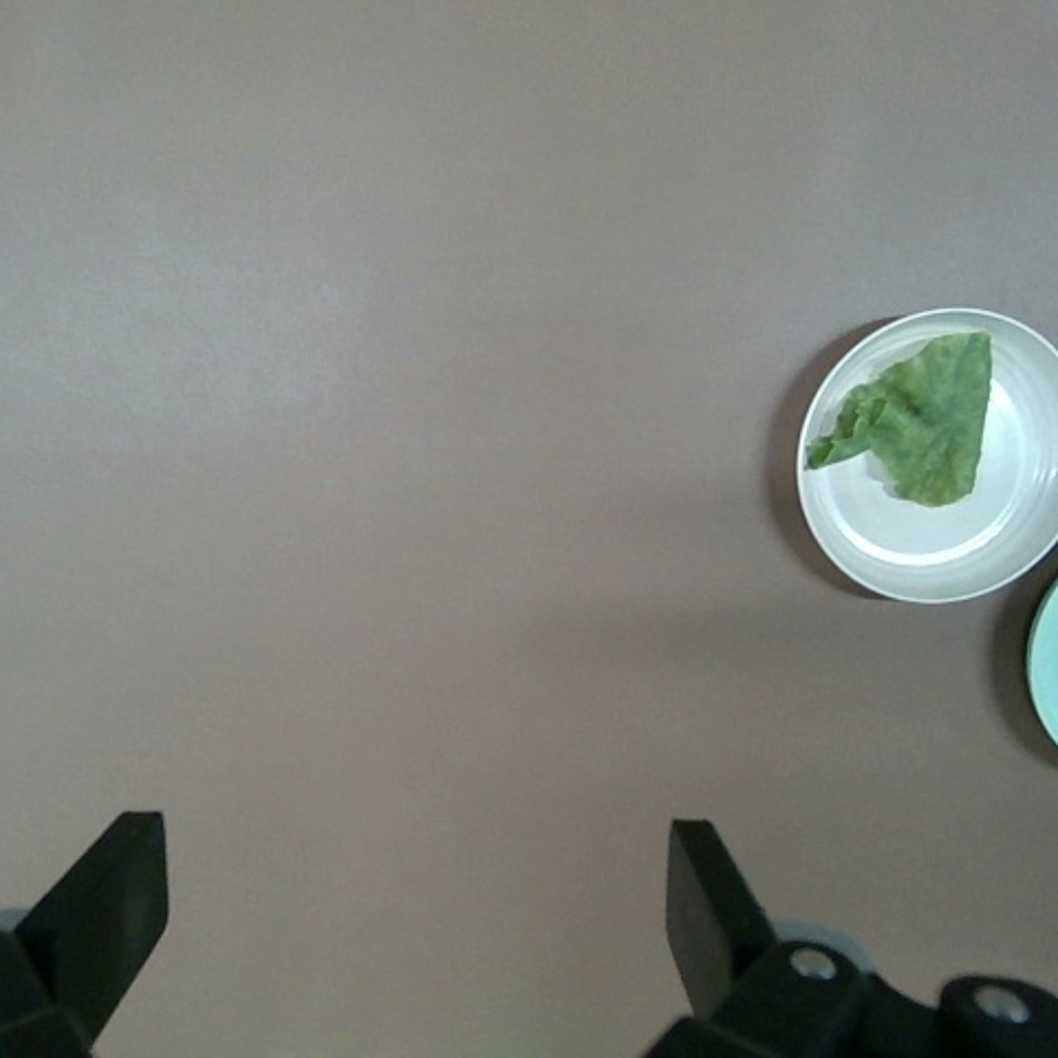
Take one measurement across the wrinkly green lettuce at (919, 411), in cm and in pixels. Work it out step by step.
Real span ≈ 9.2 cm
Edge pixels: (848, 396), (984, 425)
Span in the image = √((984 - 848)² + (425 - 396)²) = 139 px
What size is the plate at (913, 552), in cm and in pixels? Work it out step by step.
Real span ≈ 20.0 cm
Edge pixels: (835, 564), (1053, 346)
Span in the image = √((1053 - 835)² + (564 - 346)²) = 308 px
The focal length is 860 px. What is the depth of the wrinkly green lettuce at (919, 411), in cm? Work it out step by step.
Distance = focal length · real span / span in the image = 860 · 9.2 / 139 = 56.9 cm
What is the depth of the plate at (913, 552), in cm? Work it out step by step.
Distance = focal length · real span / span in the image = 860 · 20.0 / 308 = 55.8 cm
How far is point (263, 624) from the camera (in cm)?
61.3
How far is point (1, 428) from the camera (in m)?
0.59
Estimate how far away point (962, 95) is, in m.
0.56
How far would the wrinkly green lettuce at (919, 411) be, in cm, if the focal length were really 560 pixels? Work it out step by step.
Distance = focal length · real span / span in the image = 560 · 9.2 / 139 = 37.1 cm
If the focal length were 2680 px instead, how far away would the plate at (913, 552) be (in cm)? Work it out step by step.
Distance = focal length · real span / span in the image = 2680 · 20.0 / 308 = 174.0 cm
